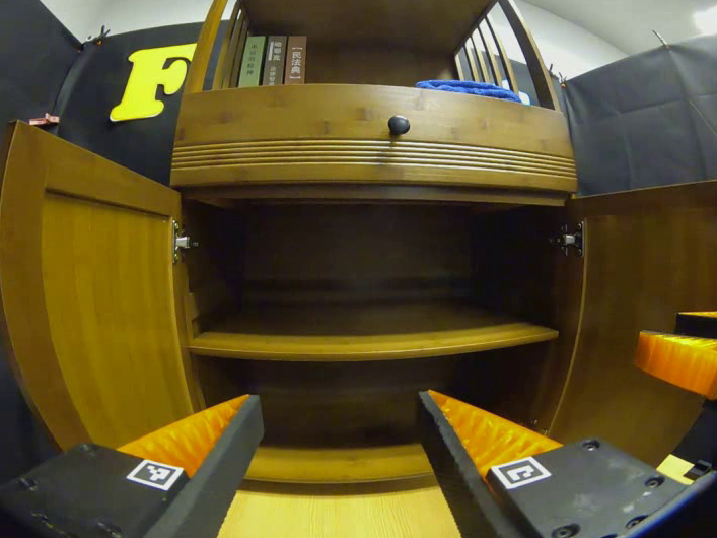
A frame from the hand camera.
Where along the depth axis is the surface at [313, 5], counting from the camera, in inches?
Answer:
20.0in.
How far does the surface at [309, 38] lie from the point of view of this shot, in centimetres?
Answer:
65.4cm.
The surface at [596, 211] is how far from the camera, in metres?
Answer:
0.330m.
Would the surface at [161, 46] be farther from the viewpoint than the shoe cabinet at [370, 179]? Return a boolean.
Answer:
True
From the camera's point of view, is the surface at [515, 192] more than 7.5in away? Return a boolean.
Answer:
True
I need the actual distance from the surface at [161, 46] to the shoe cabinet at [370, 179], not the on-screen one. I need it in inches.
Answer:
38.9in.
